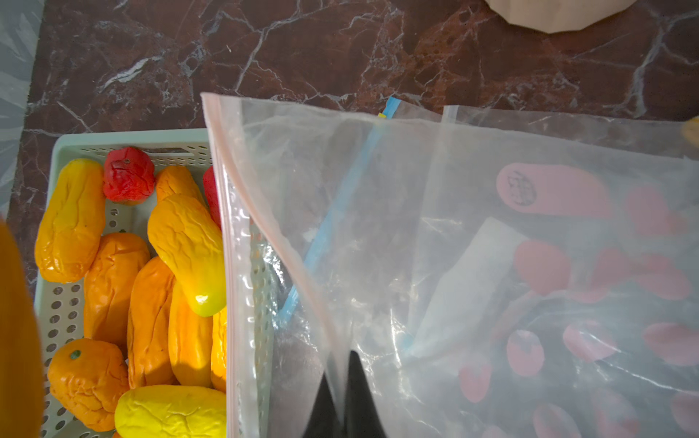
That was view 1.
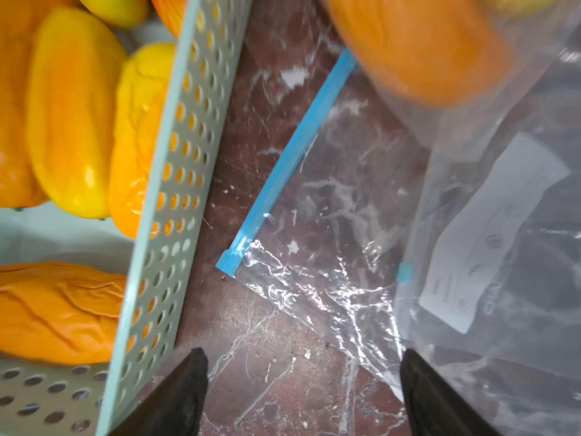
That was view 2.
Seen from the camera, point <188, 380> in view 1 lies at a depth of 0.253 m.
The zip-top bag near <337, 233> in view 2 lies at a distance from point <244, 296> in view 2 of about 0.089 m.
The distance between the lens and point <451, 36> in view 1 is 0.257 m.
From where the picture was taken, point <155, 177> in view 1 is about 0.284 m away.
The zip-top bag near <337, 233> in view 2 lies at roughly 0.195 m from the camera.
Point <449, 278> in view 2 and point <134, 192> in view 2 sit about 0.230 m from each other.
